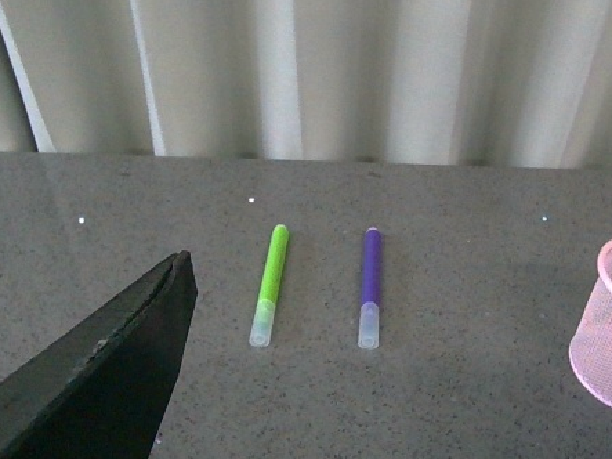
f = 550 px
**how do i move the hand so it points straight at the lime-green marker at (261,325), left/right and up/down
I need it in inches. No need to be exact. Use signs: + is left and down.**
[3, 10]

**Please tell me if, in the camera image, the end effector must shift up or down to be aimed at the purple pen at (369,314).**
down

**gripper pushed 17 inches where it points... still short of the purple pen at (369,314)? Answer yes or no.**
no

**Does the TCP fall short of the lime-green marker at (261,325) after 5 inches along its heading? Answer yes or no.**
yes

